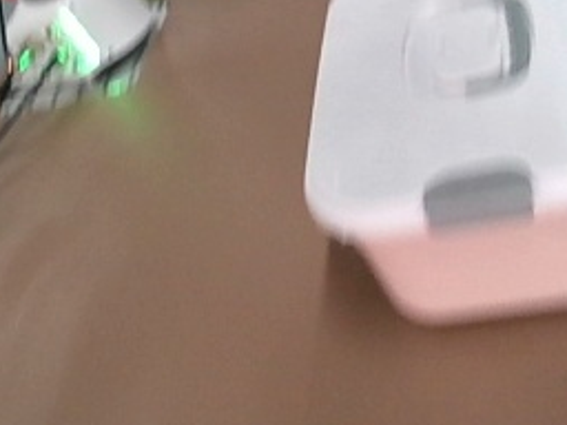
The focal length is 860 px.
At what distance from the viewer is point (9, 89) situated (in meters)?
1.123

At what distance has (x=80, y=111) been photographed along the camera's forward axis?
3.409 feet

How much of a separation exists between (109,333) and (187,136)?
0.825 ft

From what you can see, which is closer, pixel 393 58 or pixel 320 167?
pixel 320 167

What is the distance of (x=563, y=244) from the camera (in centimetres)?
53.9

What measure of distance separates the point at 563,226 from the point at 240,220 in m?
0.344

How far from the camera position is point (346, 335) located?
0.674 meters

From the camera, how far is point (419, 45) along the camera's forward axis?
0.598m

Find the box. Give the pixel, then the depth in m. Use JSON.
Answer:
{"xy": [490, 100], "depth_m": 0.536}

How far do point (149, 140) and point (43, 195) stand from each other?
5.23 inches

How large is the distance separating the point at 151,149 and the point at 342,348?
36.7cm

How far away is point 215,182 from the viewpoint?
2.781 feet

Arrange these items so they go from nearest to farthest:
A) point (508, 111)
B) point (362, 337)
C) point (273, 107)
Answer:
point (508, 111)
point (362, 337)
point (273, 107)

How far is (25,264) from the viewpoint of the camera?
0.874m

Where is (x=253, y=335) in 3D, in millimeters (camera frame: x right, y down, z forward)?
(-25, 99, 706)

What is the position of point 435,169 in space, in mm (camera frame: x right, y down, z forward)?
(91, -27, 519)

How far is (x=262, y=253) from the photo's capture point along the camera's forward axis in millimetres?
760
